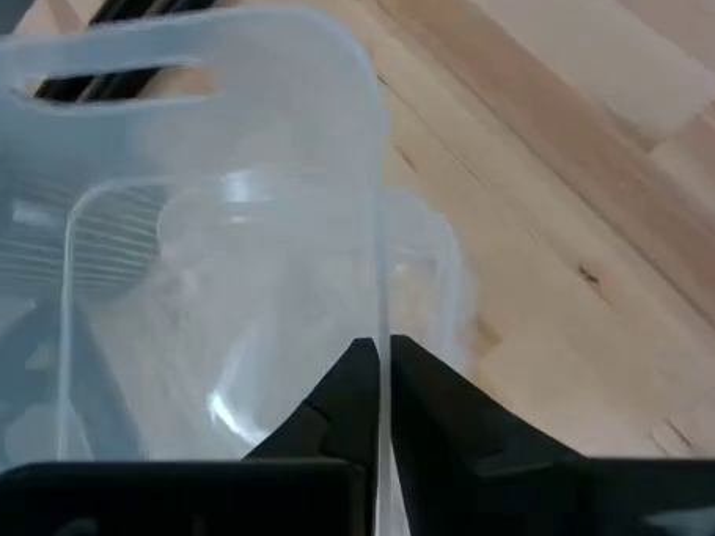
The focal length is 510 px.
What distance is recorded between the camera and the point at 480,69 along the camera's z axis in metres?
0.289

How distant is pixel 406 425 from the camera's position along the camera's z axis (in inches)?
3.32

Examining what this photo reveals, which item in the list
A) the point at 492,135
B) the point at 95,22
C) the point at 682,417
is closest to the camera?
the point at 682,417

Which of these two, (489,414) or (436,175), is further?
(436,175)

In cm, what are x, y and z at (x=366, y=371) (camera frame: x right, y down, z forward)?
(0.1, 1.8, 8.6)

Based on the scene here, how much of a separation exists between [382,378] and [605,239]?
20.3 centimetres

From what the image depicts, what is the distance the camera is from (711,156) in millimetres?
239

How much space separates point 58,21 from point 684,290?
538mm

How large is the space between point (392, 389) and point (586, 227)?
0.661 ft

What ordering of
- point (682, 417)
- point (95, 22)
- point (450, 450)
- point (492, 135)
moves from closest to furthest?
point (450, 450), point (682, 417), point (492, 135), point (95, 22)

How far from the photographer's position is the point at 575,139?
264 millimetres

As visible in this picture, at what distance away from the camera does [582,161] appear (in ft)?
0.856

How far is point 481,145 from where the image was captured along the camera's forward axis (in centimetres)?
28.3

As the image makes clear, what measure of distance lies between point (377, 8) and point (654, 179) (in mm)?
192

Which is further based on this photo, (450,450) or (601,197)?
(601,197)

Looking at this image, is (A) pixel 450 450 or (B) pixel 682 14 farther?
(B) pixel 682 14

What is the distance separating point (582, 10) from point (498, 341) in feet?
0.585

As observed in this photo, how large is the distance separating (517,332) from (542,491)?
0.231 meters

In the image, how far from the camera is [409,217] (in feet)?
0.962

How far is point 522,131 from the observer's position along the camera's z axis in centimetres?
27.5

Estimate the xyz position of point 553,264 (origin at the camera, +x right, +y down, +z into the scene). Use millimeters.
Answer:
(98, -2, 260)

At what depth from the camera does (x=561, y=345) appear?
10.00 inches

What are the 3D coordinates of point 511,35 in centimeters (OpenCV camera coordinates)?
(8.4, -12.8, 28.4)
